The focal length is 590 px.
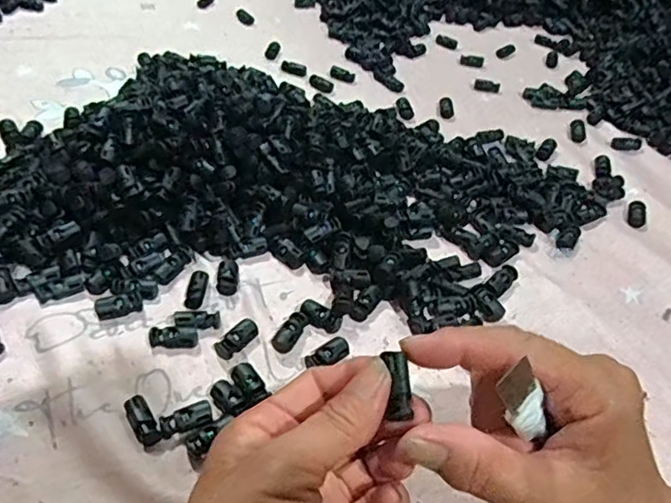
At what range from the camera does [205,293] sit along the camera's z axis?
38.4 cm

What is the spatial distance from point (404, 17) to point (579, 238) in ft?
1.263

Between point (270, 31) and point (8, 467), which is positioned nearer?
point (8, 467)

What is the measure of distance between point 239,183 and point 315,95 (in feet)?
0.580

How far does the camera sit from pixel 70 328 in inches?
14.06

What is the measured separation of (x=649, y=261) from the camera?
1.419 ft

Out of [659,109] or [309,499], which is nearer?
[309,499]

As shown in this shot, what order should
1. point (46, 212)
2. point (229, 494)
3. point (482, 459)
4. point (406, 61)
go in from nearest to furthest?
point (229, 494), point (482, 459), point (46, 212), point (406, 61)

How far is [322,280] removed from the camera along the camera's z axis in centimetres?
40.5

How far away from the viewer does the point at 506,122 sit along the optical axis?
0.572m

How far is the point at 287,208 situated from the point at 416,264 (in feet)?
0.332

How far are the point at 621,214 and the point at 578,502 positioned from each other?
1.052 ft

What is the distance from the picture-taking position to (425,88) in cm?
61.3

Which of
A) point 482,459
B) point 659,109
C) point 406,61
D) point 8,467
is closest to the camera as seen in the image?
point 482,459

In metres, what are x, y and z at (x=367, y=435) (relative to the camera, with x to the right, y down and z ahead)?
(0.012, 0.070, 0.225)

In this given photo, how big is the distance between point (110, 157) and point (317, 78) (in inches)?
10.04

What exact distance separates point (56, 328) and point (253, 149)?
0.184 m

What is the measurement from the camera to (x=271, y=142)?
0.446m

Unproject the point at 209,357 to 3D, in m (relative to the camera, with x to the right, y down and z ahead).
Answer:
(-0.075, 0.063, 0.351)

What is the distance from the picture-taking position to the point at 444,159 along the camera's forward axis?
497mm

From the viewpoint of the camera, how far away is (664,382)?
0.363 metres

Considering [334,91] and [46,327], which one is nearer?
[46,327]

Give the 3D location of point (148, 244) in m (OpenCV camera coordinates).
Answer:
(-0.128, -0.005, 0.405)
